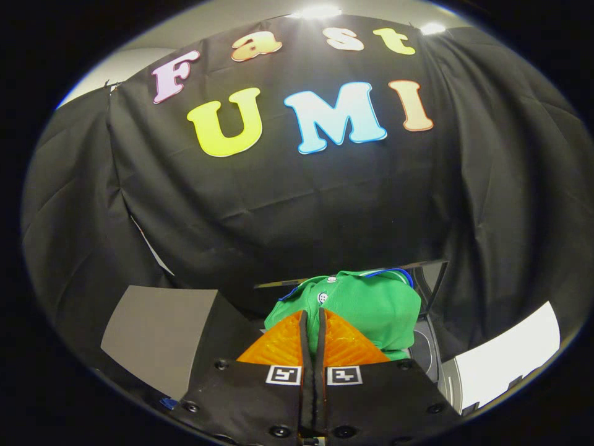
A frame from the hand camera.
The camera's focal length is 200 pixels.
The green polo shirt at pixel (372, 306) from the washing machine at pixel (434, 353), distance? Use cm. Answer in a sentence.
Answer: The washing machine at pixel (434, 353) lies at a distance from the green polo shirt at pixel (372, 306) of about 41.1 centimeters.
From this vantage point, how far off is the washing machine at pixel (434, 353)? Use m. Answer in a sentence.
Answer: From the lens, the washing machine at pixel (434, 353) is about 0.291 meters away.
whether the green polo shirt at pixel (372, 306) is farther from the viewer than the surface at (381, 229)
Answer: No.
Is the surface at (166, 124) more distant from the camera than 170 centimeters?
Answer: No.
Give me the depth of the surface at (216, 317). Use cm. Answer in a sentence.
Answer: From where the picture was taken, the surface at (216, 317) is about 33.2 centimeters away.
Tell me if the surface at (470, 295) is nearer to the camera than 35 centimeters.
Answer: No.
